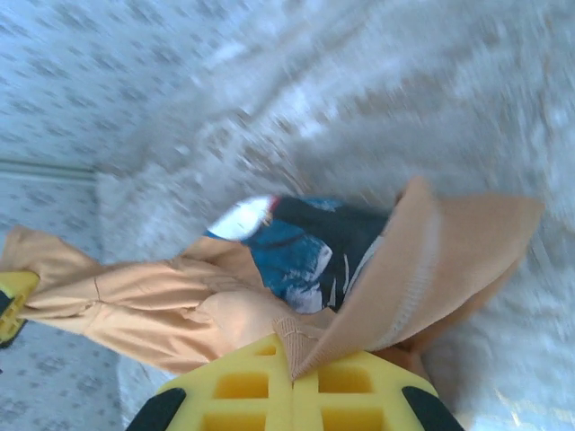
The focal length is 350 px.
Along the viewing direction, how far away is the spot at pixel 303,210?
36 centimeters
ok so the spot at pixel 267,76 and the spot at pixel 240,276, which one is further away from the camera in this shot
the spot at pixel 267,76
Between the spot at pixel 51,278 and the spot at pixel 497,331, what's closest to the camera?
the spot at pixel 497,331
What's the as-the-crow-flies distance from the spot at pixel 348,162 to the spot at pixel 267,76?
17 centimeters
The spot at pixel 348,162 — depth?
37 centimeters
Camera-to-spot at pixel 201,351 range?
34 centimeters
